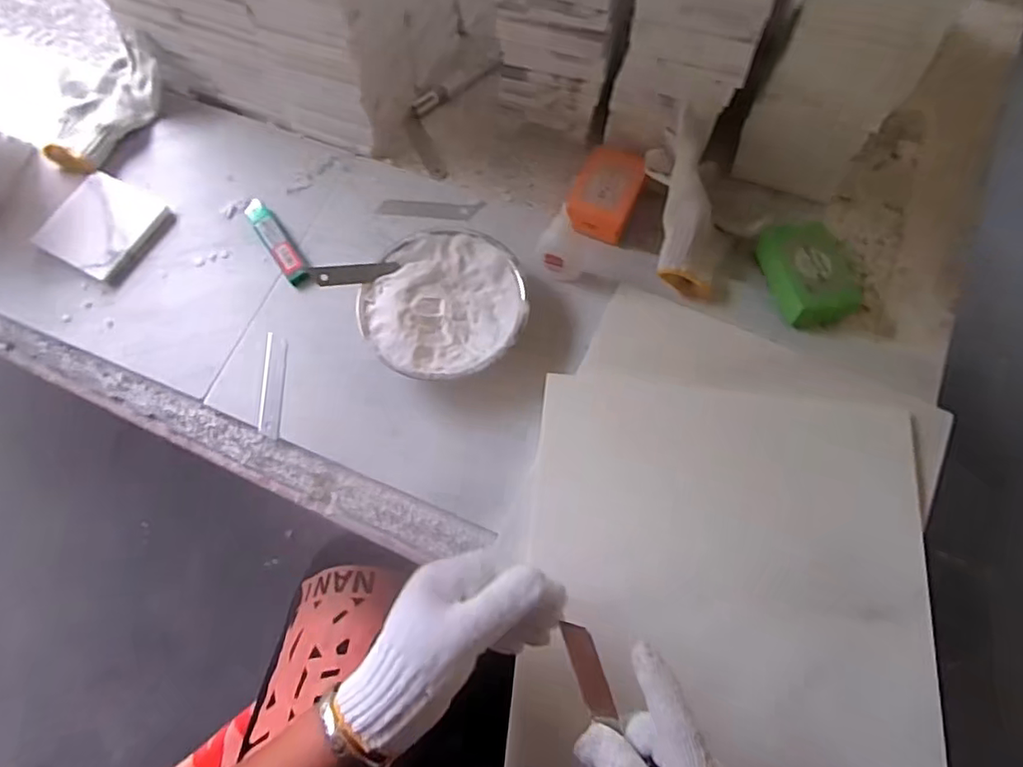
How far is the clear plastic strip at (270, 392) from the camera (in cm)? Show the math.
Edges: (279, 336), (266, 436)
Real span ≈ 9.5 cm
Apparent span = sqrt((279 - 266)^2 + (436 - 336)^2) = 101 px
Focal length ≈ 580 px
Distance from the camera = focal length * real span / apparent span = 580 * 9.5 / 101 = 54.6 cm
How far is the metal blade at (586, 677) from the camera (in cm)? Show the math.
Edges: (572, 624), (607, 725)
Real span ≈ 6.6 cm
Apparent span = sqrt((607 - 572)^2 + (725 - 624)^2) = 107 px
Distance from the camera = focal length * real span / apparent span = 580 * 6.6 / 107 = 35.8 cm
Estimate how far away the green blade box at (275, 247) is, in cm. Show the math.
Edges: (250, 201), (305, 282)
Real span ≈ 9.8 cm
Apparent span = sqrt((305 - 250)^2 + (282 - 201)^2) = 98 px
Distance from the camera = focal length * real span / apparent span = 580 * 9.8 / 98 = 58.0 cm
